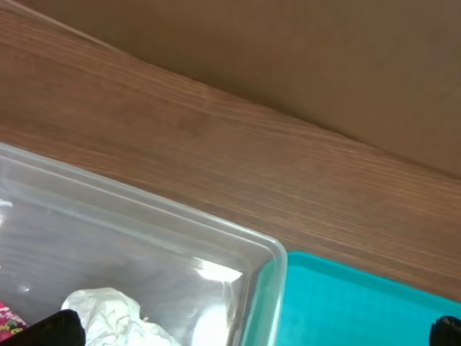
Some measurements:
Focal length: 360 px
TCP correction for the white tissue at (131,337): Left by 112 millimeters, down by 175 millimeters
the teal tray at (358,318) horizontal side vs hand: Right
the white tissue at (131,337) ahead of fingertips along the gripper's pointing direction: 163 millimeters
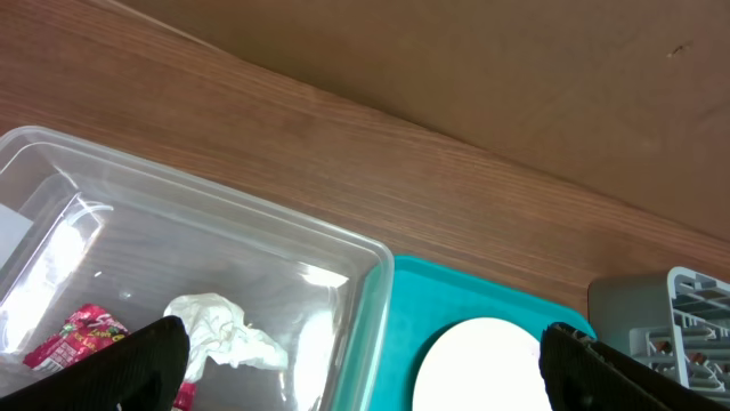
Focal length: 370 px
TCP correction for the white plate at (480,369): Right by 128 millimeters, down by 272 millimeters
the red candy wrapper at (92,330) horizontal side vs hand: Left
the red candy wrapper at (92,330) ahead of fingertips along the gripper's pointing direction: 156 millimeters
